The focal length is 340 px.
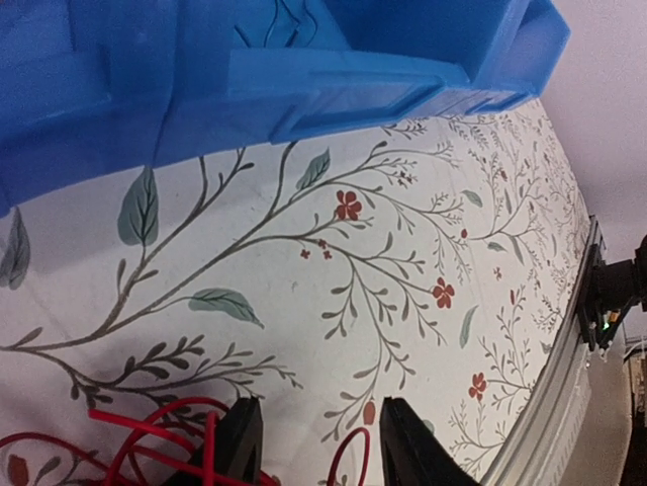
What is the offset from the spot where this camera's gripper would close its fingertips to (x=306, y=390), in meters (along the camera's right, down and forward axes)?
(-0.005, 0.005, 0.026)

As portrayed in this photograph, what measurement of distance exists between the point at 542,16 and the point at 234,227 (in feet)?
0.96

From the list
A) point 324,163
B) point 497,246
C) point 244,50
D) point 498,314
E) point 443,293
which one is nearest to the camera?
point 244,50

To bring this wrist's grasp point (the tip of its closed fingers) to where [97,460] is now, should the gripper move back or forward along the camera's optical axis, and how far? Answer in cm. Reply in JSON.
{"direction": "back", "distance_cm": 2.0}

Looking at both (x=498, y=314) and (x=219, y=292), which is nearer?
(x=219, y=292)

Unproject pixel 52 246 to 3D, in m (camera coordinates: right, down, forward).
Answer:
(-0.083, 0.003, 0.084)

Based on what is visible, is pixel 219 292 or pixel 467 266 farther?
pixel 467 266

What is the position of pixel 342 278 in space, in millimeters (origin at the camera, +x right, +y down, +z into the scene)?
(9, 17, 142)

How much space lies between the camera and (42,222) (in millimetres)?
84

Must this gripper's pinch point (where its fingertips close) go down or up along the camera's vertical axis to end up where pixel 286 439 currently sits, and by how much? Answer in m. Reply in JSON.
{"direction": "down", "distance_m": 0.021}

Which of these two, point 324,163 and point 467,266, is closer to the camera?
point 324,163

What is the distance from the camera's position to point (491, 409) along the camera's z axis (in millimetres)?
180

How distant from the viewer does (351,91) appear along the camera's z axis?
0.10 metres

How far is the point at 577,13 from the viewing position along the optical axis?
38.2 cm

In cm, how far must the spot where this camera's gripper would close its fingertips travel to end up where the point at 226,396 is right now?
3.3

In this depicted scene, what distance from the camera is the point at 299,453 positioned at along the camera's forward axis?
0.11 metres

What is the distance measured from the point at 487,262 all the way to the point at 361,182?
112 millimetres

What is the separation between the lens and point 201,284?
0.360 ft

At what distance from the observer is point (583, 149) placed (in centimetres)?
47.5

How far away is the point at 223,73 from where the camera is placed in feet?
0.21

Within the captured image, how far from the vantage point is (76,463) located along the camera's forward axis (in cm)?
7.0

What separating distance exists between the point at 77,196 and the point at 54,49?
0.06 metres

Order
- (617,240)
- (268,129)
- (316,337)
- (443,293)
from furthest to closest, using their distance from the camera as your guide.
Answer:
(617,240) → (443,293) → (316,337) → (268,129)

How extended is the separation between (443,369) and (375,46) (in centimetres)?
18.0

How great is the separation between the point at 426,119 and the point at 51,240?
21.8 cm

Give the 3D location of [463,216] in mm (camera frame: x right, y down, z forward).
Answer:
(92, -14, 209)

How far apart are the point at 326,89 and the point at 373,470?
14.7 cm
